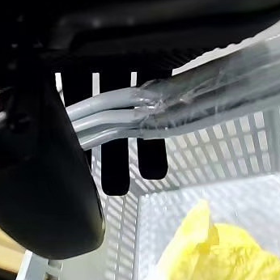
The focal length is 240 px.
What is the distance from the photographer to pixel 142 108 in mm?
88

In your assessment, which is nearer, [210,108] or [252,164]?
[210,108]

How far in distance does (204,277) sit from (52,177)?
0.234 metres

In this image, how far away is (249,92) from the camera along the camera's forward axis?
0.081 meters

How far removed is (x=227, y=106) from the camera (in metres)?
0.085

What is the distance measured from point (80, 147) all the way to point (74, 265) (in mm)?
240

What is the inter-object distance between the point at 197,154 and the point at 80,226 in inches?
12.14

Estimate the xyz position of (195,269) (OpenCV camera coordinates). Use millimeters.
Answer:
(51, 124, 244)

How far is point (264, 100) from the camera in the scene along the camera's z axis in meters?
0.085

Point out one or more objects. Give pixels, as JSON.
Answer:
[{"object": "grey handles", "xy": [225, 82]}]

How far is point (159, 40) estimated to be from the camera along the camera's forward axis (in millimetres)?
59

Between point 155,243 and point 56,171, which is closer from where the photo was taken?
point 56,171

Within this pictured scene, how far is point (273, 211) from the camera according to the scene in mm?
329

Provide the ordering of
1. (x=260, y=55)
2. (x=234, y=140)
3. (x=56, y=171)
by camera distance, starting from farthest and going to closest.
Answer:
(x=234, y=140)
(x=260, y=55)
(x=56, y=171)

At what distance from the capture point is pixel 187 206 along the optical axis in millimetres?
376

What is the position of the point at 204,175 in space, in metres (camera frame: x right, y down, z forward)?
(0.093, 0.054, 0.385)

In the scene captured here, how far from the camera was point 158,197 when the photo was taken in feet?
1.339

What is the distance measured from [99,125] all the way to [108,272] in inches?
10.78
